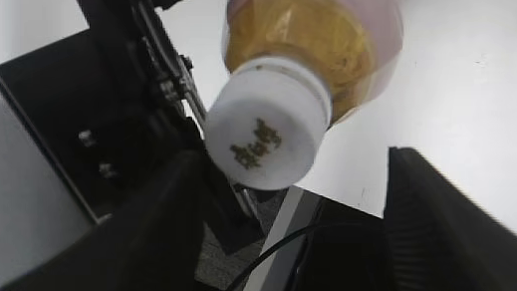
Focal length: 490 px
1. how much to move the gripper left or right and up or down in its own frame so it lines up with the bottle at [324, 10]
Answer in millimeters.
right by 9 millimeters, up by 35 millimeters
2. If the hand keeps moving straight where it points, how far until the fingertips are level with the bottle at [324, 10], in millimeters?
approximately 33 millimeters
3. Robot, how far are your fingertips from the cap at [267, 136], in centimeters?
approximately 1.6 centimeters
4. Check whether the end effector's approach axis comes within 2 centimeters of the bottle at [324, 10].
no
